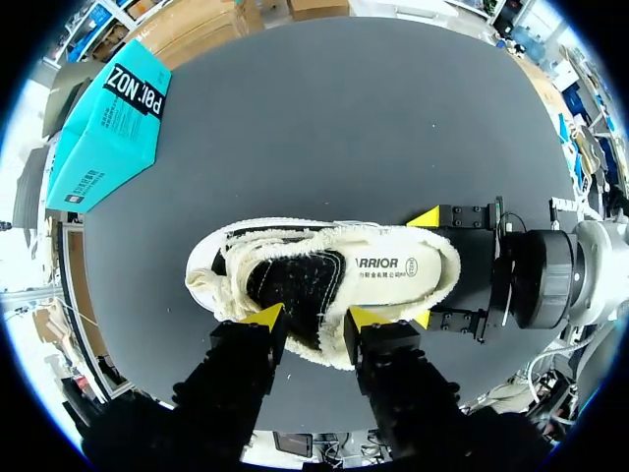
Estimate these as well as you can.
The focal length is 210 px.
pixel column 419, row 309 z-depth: 0.154 m
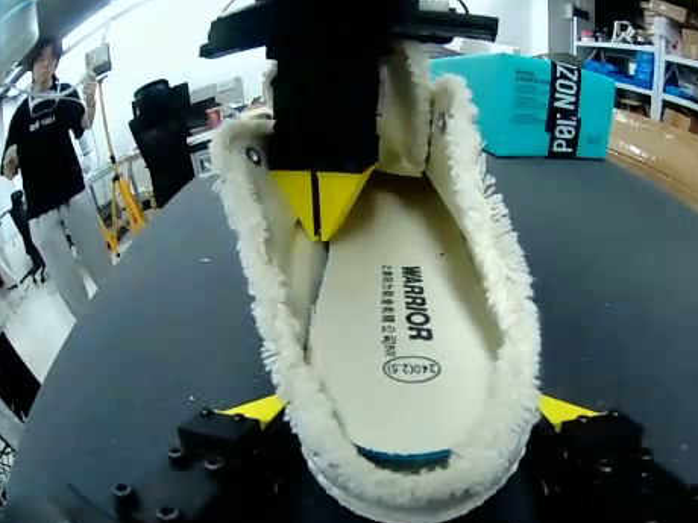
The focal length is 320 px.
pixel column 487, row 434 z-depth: 0.059 m
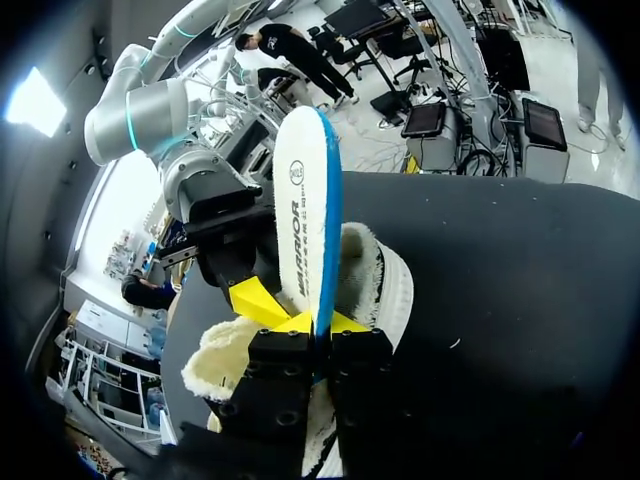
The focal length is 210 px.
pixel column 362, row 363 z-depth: 0.069 m
